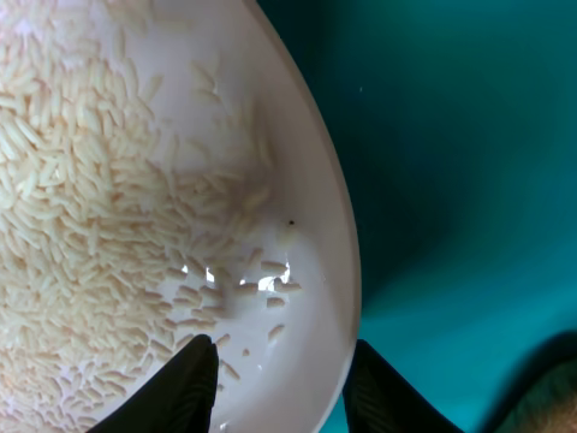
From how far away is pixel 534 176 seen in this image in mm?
88

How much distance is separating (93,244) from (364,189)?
0.210 ft

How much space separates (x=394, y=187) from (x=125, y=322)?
77 mm

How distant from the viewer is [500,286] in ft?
0.33

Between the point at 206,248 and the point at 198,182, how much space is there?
0.055ft

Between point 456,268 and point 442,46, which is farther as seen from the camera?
point 456,268

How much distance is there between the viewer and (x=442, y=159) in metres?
0.09

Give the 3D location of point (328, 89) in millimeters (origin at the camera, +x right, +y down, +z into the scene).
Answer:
(8, -26, 81)

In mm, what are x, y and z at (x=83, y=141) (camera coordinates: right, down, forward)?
(-42, -15, 78)

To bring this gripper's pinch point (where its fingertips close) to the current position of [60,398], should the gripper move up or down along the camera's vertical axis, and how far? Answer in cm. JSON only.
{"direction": "down", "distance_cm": 2.1}

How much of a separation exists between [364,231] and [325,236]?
1.5 cm

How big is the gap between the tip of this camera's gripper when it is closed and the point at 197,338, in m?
0.02

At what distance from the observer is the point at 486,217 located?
9.3 centimetres

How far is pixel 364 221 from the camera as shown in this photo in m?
0.09

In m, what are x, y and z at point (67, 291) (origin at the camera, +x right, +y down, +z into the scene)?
(-0.055, 0.019, 0.095)

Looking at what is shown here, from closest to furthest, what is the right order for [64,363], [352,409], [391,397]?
[391,397] < [352,409] < [64,363]

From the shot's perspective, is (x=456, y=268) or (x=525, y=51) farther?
(x=456, y=268)

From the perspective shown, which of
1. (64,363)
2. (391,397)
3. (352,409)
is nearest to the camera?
(391,397)

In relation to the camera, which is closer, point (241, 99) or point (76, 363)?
point (241, 99)

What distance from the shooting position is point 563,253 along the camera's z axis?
0.10 meters

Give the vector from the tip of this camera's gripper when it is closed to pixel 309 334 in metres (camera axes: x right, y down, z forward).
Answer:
(0.008, -0.005, 0.001)

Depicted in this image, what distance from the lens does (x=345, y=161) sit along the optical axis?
8.7 centimetres

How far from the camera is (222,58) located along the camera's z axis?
0.237 ft

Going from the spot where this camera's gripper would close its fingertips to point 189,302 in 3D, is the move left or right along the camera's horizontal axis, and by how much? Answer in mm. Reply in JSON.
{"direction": "left", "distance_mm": 23}

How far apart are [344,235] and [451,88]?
0.122 ft

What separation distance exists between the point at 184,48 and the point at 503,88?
0.209ft

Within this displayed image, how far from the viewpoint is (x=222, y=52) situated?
0.235 feet
